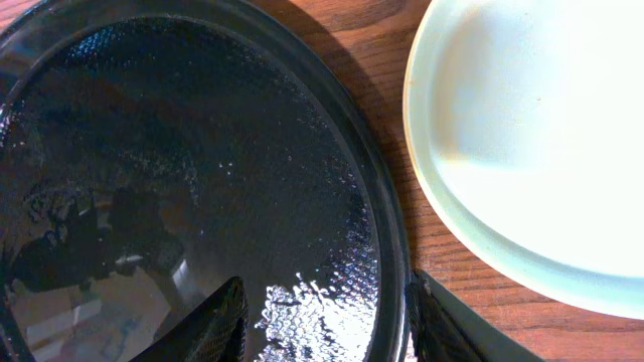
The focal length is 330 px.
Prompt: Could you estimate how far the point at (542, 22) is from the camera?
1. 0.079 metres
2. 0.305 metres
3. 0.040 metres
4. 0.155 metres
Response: 4

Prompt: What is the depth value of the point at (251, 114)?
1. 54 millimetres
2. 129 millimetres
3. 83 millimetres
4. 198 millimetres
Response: 4

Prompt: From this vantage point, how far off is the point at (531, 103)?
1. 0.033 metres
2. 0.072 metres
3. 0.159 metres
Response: 3

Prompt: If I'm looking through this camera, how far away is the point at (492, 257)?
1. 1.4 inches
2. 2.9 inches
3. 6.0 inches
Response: 3

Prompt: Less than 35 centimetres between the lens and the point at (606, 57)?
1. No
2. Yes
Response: 2

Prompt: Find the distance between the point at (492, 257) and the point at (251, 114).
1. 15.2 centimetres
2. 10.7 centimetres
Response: 1

